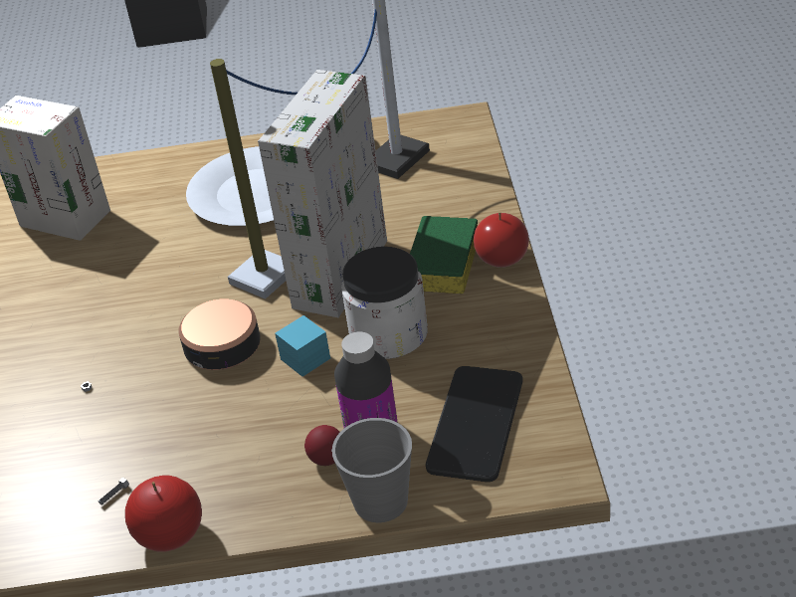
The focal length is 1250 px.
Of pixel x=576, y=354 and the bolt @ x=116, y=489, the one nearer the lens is the bolt @ x=116, y=489.
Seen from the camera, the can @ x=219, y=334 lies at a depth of 1.3 m.
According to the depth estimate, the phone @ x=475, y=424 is 1.2 m from the camera.
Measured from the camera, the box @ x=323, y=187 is 1.3 m away.
